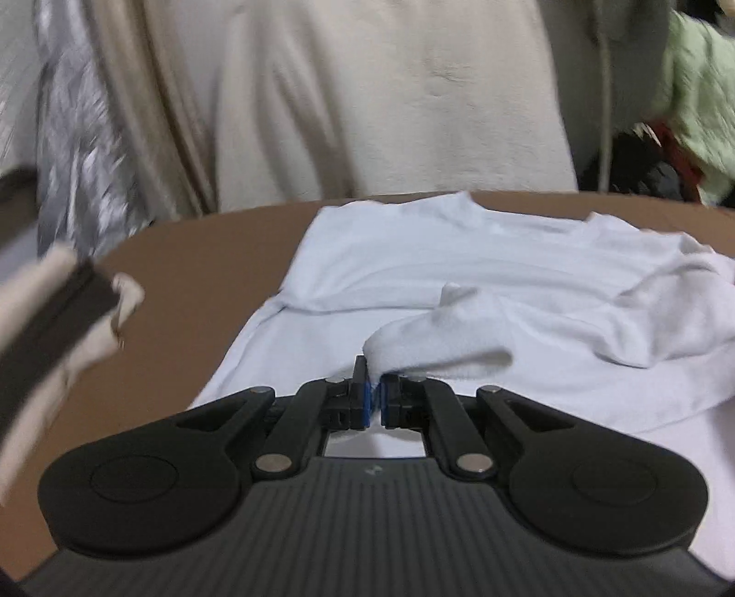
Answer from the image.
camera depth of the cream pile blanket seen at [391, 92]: 19.8in
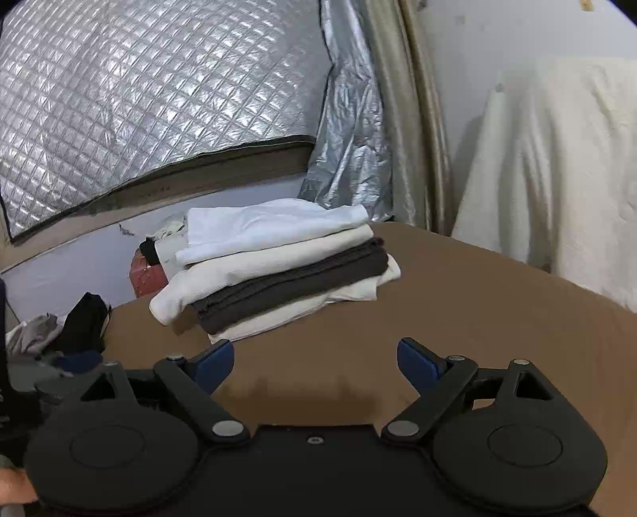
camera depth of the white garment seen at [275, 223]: 19.2in
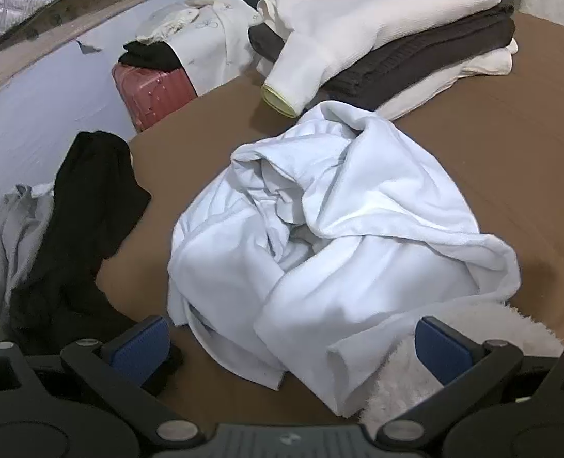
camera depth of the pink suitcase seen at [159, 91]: 24.5in
